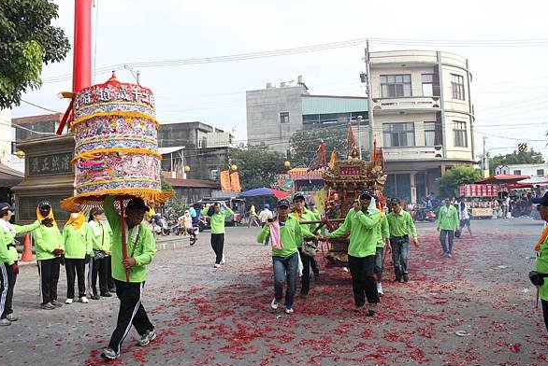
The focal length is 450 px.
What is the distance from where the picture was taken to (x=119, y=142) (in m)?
4.93

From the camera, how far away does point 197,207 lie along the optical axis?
32.1 m

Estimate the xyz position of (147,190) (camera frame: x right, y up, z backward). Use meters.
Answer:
(-1.40, -0.09, -4.99)

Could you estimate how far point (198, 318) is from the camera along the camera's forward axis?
23.3 ft

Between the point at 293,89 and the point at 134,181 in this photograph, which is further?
the point at 293,89

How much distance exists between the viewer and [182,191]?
1485 inches

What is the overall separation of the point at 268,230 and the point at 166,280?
4.51 metres

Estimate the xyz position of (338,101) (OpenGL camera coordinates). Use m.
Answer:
(5.95, 7.59, -41.94)

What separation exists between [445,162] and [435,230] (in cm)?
1308

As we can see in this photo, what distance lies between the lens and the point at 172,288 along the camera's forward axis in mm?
9895

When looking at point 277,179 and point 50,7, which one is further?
point 277,179

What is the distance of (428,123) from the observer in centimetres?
3493

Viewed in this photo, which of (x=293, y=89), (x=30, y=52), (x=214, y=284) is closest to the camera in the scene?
(x=30, y=52)

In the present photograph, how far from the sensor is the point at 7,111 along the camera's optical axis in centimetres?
2803

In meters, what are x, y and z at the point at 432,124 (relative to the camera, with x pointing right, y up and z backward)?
(12.24, 4.51, -34.93)

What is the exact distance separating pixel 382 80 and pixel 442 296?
29.2 meters

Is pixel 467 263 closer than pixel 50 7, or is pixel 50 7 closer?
pixel 50 7

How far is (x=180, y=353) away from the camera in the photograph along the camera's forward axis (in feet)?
17.9

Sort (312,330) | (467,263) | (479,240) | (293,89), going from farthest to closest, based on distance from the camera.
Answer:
(293,89) > (479,240) > (467,263) > (312,330)

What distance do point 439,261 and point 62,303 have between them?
31.6 ft

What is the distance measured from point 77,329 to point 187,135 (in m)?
38.7

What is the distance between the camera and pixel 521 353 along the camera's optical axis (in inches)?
203

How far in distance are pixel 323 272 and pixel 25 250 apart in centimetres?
898
